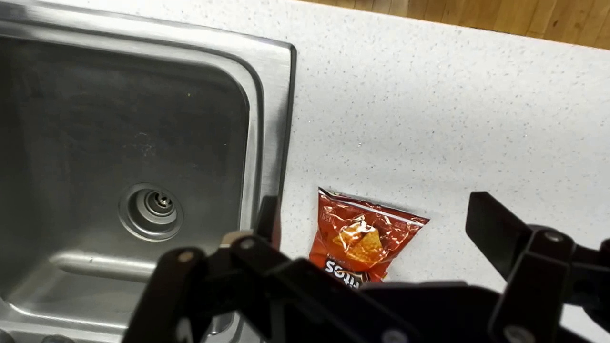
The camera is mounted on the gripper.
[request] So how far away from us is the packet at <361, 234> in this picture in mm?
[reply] 407mm
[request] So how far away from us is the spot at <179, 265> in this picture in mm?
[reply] 103mm
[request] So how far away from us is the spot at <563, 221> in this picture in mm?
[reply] 445mm
